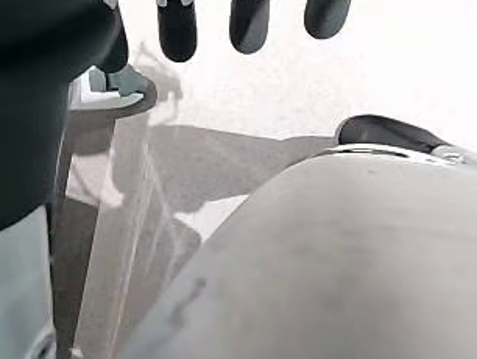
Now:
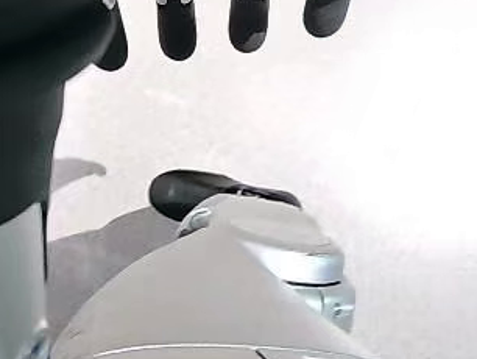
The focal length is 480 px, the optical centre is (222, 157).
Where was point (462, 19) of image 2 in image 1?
out of view
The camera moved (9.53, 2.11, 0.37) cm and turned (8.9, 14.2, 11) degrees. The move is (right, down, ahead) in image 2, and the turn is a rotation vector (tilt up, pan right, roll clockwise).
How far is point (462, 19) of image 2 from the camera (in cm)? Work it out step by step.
In image 1: out of view, so can't triangulate
Depth ≈ 66.5 cm
